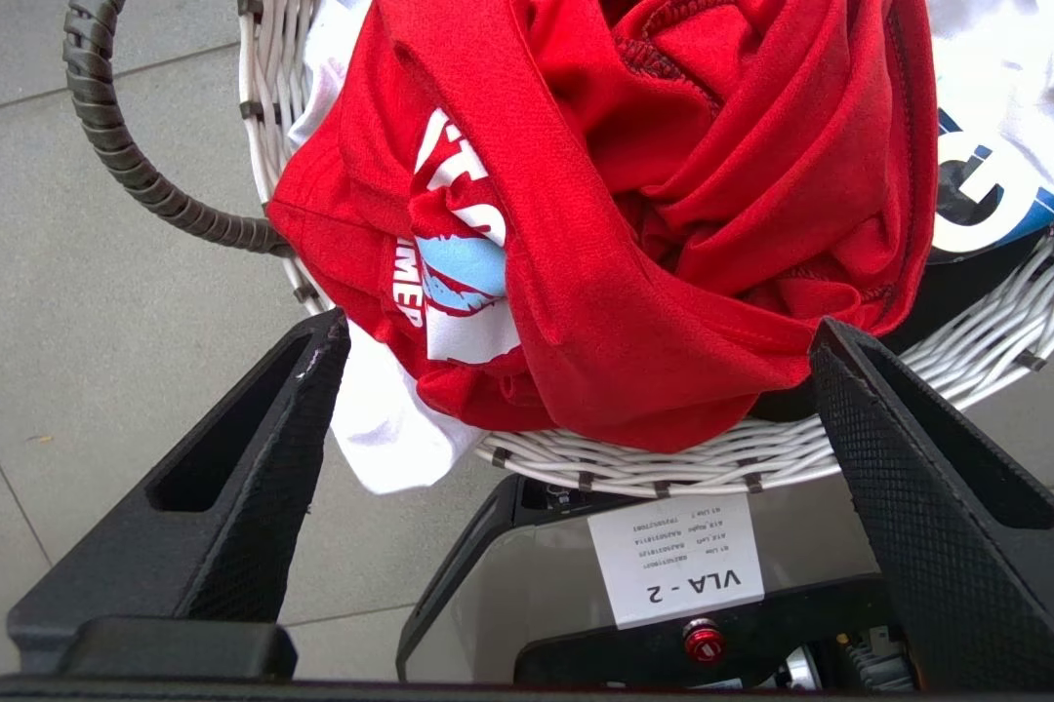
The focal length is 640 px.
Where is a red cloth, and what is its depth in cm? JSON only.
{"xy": [661, 224], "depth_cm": 19.8}
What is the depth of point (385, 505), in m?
0.719
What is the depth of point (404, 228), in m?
0.213
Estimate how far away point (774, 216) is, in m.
0.190
